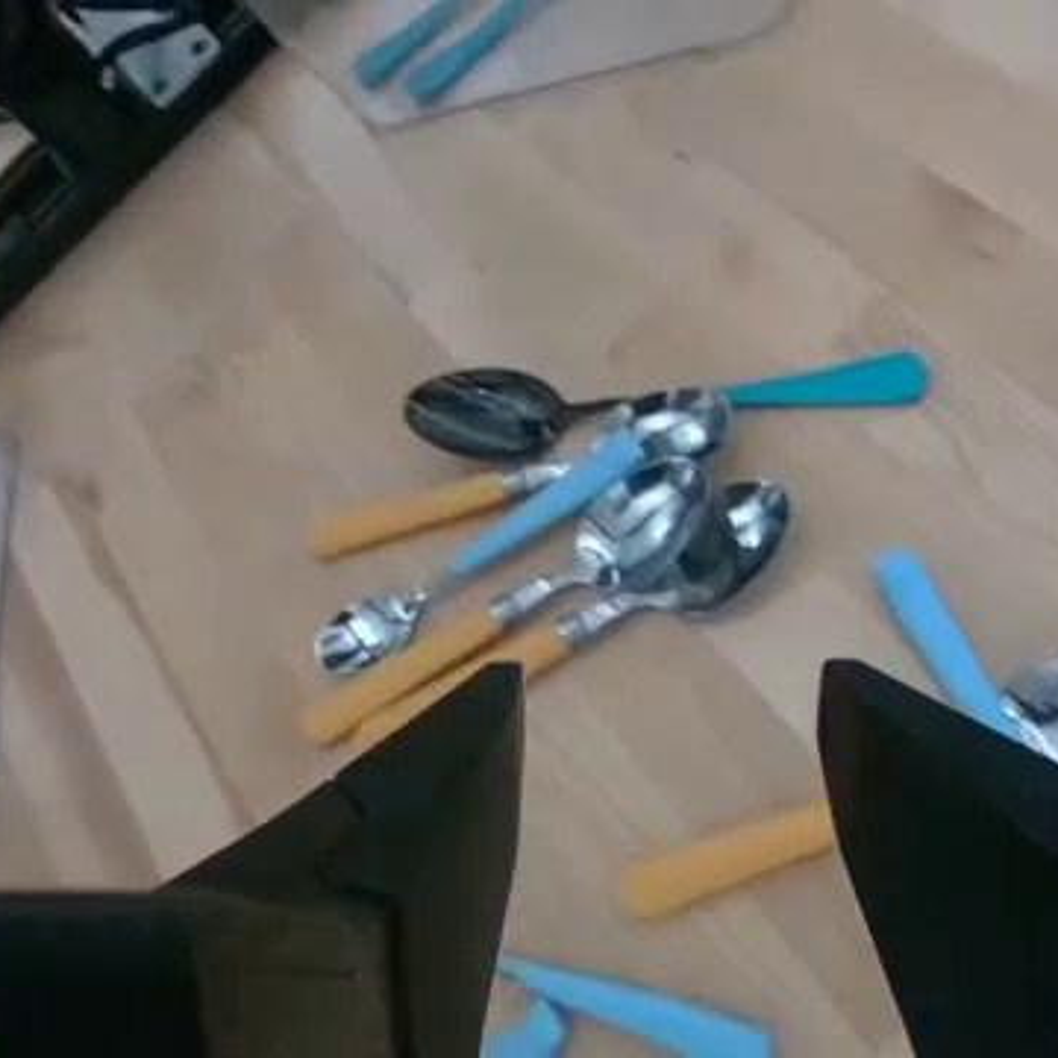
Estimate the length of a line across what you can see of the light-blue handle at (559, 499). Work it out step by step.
Real size ~ 8.7 cm
Endpoints: (462, 576), (634, 441)
Apparent size = sqrt((634 - 462)**2 + (576 - 441)**2) = 219 px
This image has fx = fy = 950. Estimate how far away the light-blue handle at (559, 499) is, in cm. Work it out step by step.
Depth = focal length * real size / apparent size = 950 * 8.7 / 219 = 37.7 cm
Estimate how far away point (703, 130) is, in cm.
41.4
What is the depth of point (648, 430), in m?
0.354
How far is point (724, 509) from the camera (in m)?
0.332
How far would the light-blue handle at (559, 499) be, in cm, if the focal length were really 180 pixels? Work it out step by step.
Depth = focal length * real size / apparent size = 180 * 8.7 / 219 = 7.2 cm
